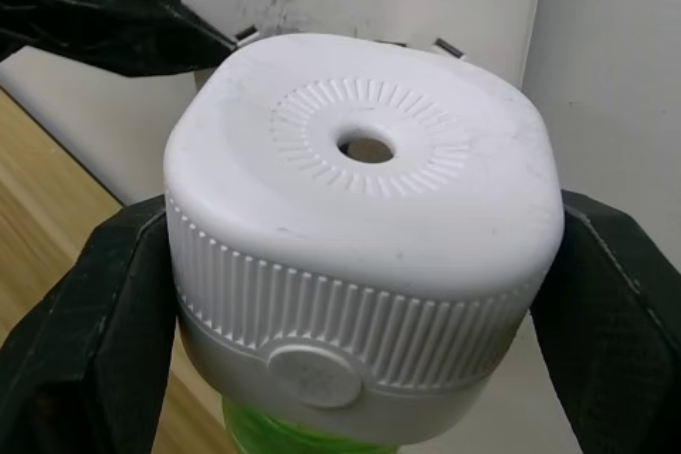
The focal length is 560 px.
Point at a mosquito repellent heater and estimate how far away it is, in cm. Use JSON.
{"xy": [366, 219], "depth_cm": 6.9}
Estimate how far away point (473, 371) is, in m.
0.074
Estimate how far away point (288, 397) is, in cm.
7.7
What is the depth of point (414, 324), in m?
0.067
